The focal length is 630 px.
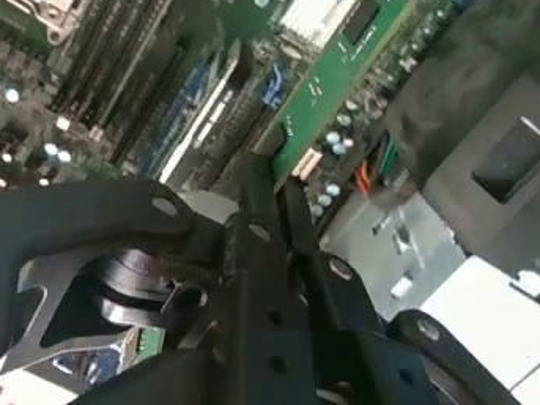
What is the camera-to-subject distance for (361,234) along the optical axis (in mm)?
378

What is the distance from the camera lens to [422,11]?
365mm

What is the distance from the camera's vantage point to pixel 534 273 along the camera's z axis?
0.272 metres

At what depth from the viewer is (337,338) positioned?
4.24 inches

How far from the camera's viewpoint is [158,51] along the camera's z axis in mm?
373

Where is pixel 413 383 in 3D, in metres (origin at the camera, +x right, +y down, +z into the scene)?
(0.022, 0.028, 0.096)

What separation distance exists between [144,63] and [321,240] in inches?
6.32

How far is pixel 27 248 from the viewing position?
87 mm

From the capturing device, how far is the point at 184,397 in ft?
0.264

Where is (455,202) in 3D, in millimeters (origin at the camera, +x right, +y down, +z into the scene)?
(79, 0, 275)

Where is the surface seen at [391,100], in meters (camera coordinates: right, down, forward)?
(0.073, -0.062, 0.388)

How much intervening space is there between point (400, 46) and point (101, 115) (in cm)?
18.5

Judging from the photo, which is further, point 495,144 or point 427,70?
point 427,70

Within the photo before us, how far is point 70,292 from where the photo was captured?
0.362 ft

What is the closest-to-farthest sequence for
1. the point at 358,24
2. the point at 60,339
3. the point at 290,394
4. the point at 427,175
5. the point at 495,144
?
the point at 290,394 < the point at 60,339 < the point at 358,24 < the point at 495,144 < the point at 427,175

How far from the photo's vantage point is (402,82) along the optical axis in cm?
37.7

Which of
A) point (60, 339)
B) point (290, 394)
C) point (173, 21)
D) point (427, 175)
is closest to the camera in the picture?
point (290, 394)

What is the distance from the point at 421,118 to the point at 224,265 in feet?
0.749

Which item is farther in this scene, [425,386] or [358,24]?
[358,24]

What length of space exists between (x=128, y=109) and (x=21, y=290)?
31.2 cm

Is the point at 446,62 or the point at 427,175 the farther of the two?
the point at 446,62

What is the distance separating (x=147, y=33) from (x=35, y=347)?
298mm
